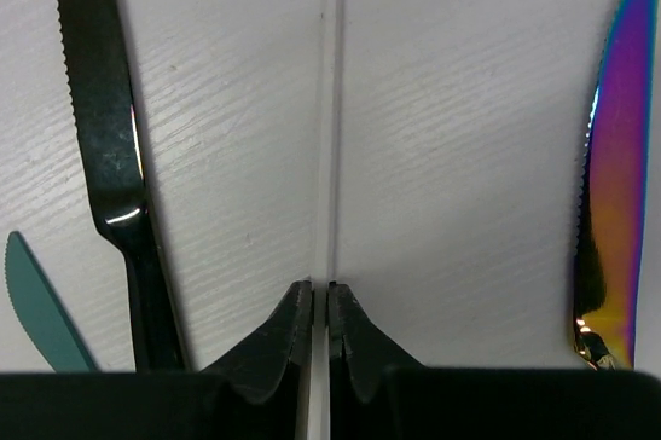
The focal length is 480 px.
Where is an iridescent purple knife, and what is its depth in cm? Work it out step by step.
Position in the image: (607, 265)
Endpoints: (587, 155), (647, 159)
Size in the image = sqrt((647 - 587)^2 + (159 - 155)^2) = 60 px
Physical size: about 1.8 cm
Depth = focal length * physical size / size in the image = 480 * 1.8 / 60 = 14.4 cm
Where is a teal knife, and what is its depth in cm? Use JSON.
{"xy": [46, 320], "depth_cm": 15.4}
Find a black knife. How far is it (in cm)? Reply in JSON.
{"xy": [91, 27], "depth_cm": 13.8}
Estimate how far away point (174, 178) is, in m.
0.15
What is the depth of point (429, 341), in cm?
15.1
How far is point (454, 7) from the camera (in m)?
0.14
